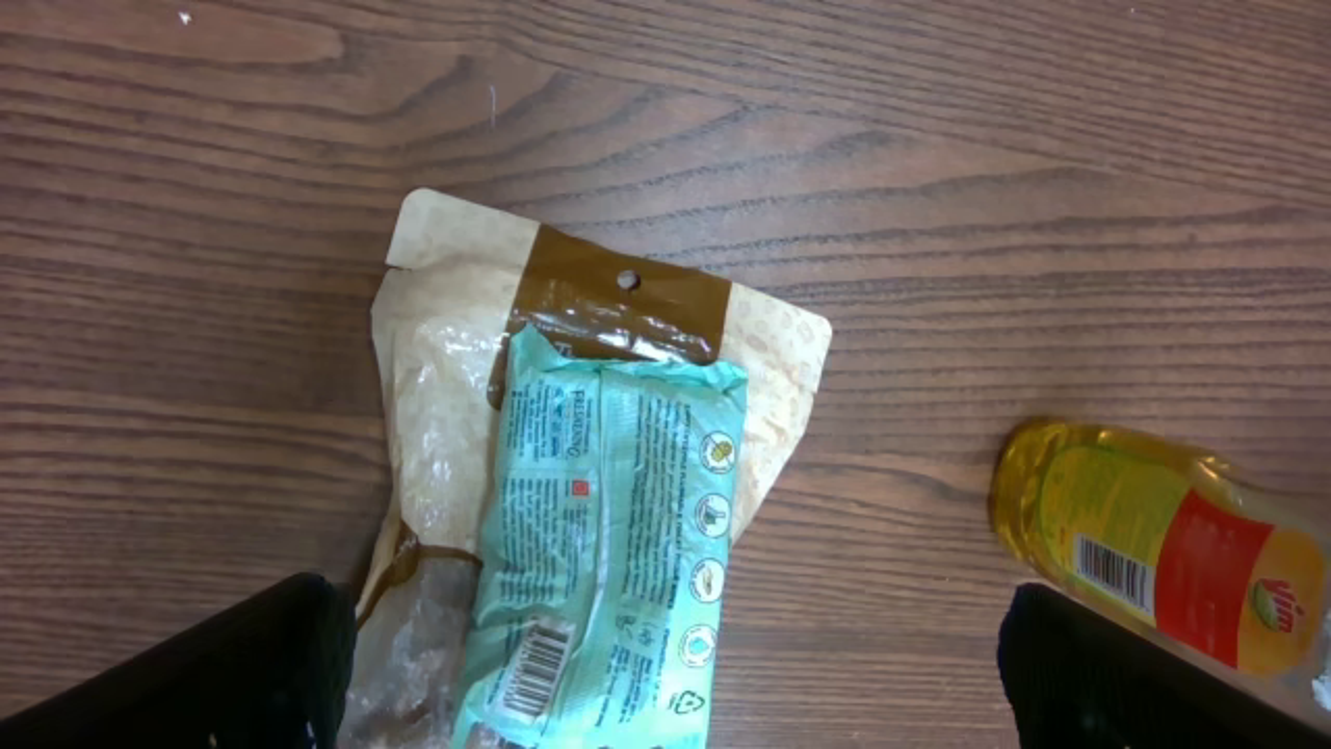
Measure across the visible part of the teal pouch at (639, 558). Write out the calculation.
Real span ≈ 7.3 cm
Edges: (483, 536), (724, 570)
Span in the image = √((724 − 483)² + (570 − 536)²) = 243 px
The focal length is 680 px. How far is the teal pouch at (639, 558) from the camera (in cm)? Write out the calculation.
Depth = focal length × real span ÷ span in the image = 680 × 7.3 ÷ 243 = 20.4 cm
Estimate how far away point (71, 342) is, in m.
0.210
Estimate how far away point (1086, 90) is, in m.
0.255
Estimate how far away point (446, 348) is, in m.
0.208
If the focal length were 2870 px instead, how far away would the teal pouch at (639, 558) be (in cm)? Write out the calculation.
Depth = focal length × real span ÷ span in the image = 2870 × 7.3 ÷ 243 = 86.2 cm
